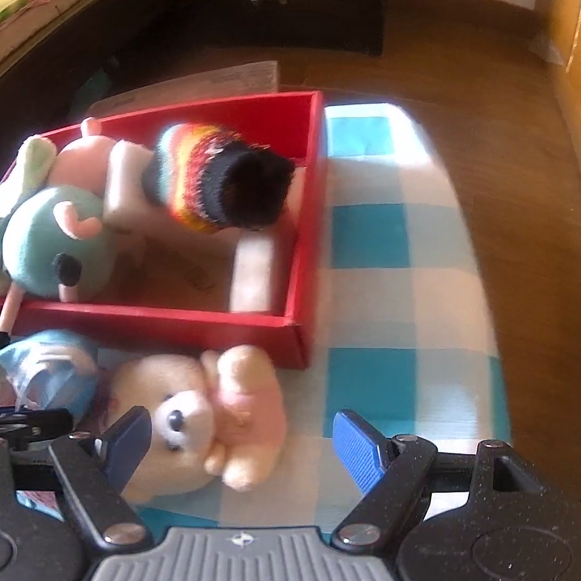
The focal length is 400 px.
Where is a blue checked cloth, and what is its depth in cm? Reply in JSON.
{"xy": [403, 351], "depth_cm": 22.4}
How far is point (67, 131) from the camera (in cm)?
30.5
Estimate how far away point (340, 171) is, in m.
0.290
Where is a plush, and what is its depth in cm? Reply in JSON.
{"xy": [242, 377], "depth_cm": 19.4}
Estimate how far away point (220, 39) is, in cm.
87.5
